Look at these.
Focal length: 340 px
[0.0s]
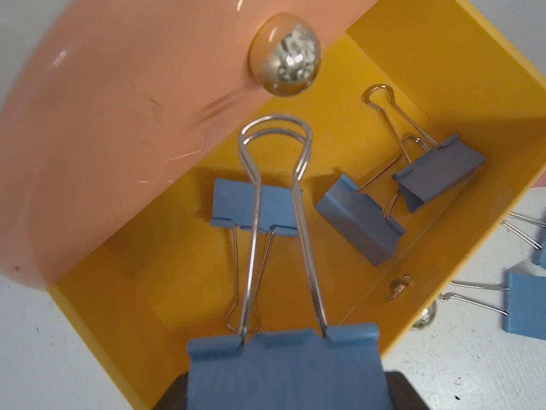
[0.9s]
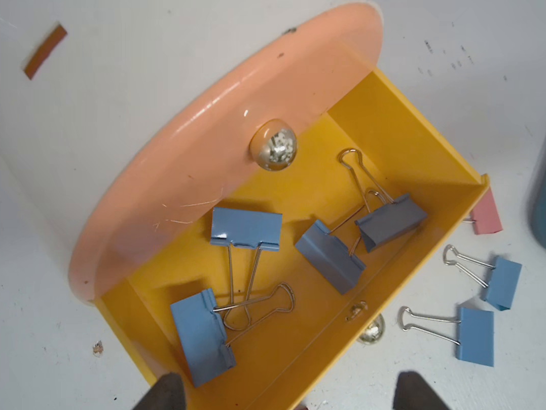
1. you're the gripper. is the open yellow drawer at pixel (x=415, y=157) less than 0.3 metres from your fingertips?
yep
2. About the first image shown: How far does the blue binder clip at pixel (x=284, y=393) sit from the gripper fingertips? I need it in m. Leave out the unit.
0.006
